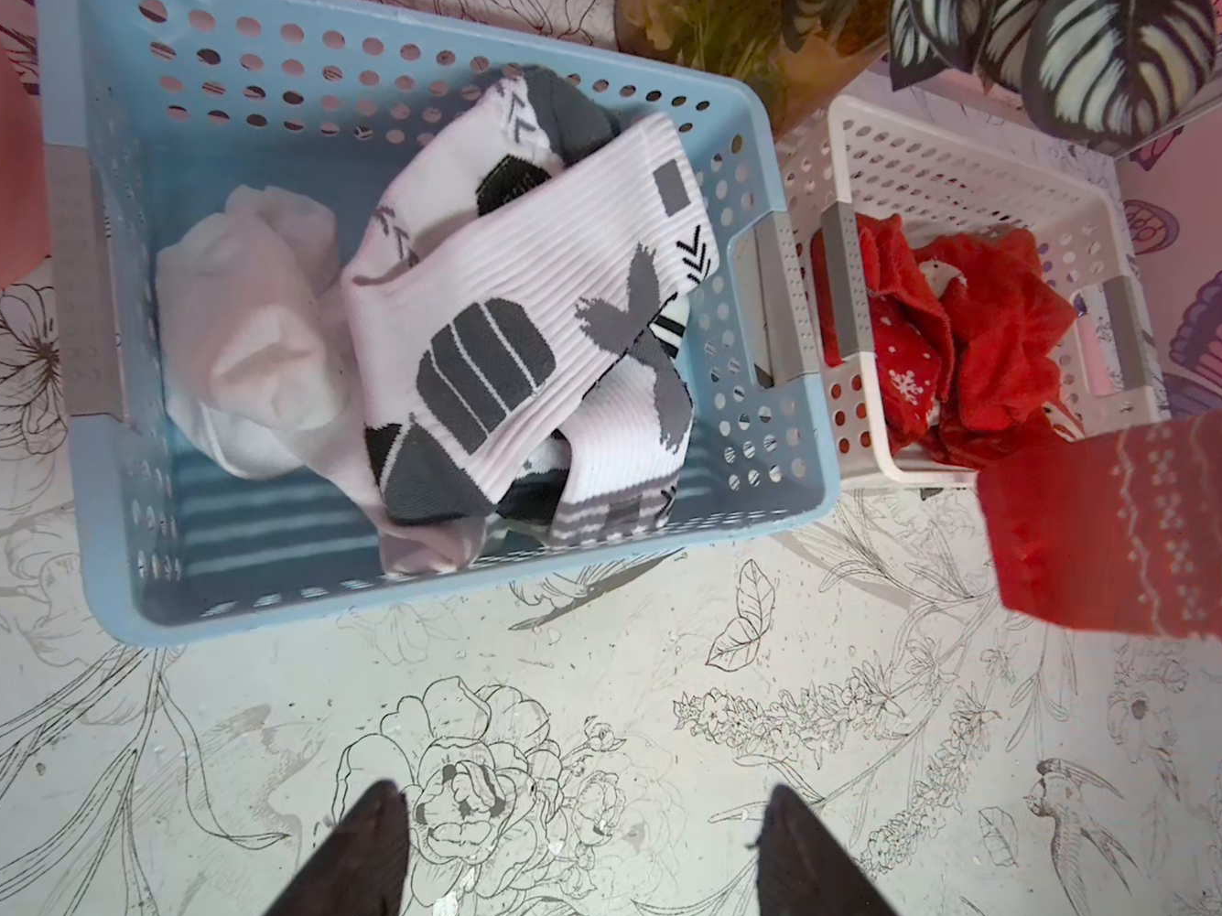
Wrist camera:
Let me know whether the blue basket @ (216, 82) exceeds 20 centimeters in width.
Yes
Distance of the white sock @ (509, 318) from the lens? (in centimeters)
Maybe 24.3 centimeters.
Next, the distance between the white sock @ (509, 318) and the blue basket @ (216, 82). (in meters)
Approximately 0.150 meters.
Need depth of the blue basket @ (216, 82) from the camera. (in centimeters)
24.9 centimeters from the camera.
